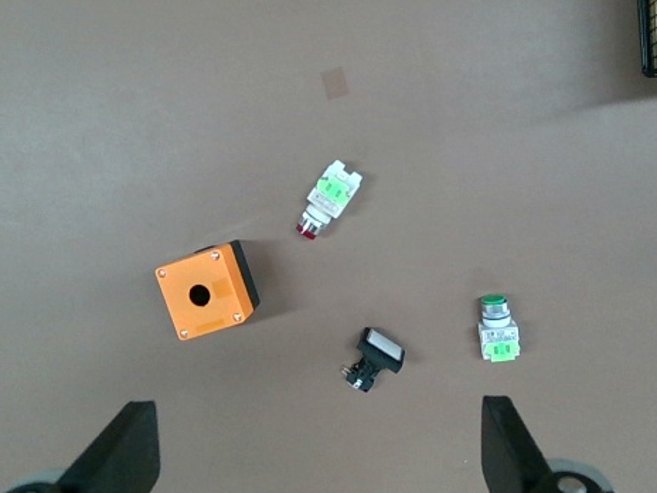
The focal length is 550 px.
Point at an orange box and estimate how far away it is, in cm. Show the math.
Location: (207, 288)
Endpoints: (165, 305), (251, 276)
Apparent size = sqrt((251 - 165)**2 + (305 - 276)**2) = 91 px
True size ~ 8.9 cm
Distance from the camera = focal length * true size / apparent size = 550 * 8.9 / 91 = 53.8 cm
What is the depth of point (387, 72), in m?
0.563
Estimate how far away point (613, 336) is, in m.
0.572
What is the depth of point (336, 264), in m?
0.587
